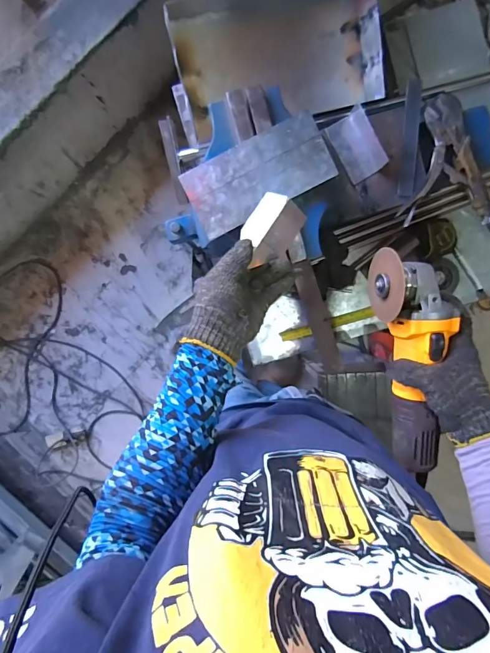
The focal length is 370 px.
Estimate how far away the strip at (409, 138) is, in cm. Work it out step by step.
Edges: (415, 77), (405, 200)
True span ≈ 19.9 cm
Span in the image = sqrt((415 - 405)^2 + (200 - 77)^2) = 123 px
Distance = focal length * true span / span in the image = 370 * 19.9 / 123 = 59.9 cm
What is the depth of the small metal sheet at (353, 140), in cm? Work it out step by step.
Edges: (343, 118), (373, 174)
True span ≈ 10.2 cm
Span in the image = sqrt((373 - 343)^2 + (174 - 118)^2) = 64 px
Distance = focal length * true span / span in the image = 370 * 10.2 / 64 = 59.0 cm
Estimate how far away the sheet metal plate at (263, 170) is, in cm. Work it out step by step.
Edges: (192, 209), (323, 142)
True span ≈ 21.1 cm
Span in the image = sqrt((323 - 192)^2 + (209 - 142)^2) = 147 px
Distance = focal length * true span / span in the image = 370 * 21.1 / 147 = 53.1 cm
